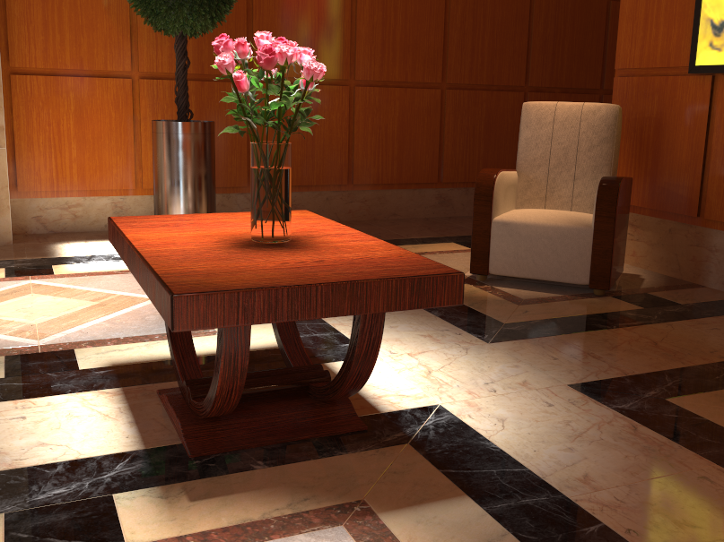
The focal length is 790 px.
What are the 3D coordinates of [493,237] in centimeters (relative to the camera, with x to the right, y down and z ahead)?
(70, -18, 418)

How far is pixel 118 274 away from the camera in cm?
426

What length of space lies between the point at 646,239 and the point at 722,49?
1.18m

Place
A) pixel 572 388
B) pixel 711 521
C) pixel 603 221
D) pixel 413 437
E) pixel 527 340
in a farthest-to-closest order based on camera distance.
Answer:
pixel 603 221 → pixel 527 340 → pixel 572 388 → pixel 413 437 → pixel 711 521

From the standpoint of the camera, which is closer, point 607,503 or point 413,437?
point 607,503

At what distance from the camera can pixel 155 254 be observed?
211 cm

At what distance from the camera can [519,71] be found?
661 cm

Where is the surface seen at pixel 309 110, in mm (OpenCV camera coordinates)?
(-149, -452, 2235)

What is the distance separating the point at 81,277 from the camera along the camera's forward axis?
164 inches

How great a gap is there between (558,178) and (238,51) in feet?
8.56

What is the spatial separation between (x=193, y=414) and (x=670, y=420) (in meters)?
1.45

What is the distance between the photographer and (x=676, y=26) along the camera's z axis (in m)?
4.32

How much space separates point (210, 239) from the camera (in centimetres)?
235

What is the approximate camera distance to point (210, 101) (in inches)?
222

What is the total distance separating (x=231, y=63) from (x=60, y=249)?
3206mm

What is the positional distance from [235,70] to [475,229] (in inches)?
88.4

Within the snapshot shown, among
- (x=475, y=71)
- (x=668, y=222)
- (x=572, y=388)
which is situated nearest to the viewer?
(x=572, y=388)

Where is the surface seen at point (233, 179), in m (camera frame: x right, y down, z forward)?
(-0.94, -0.67, 5.83)

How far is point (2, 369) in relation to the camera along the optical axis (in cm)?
278

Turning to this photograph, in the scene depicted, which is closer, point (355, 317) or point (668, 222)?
point (355, 317)

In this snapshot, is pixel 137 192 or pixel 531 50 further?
pixel 531 50

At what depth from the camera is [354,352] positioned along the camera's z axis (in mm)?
2102

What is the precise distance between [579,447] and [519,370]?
0.65m
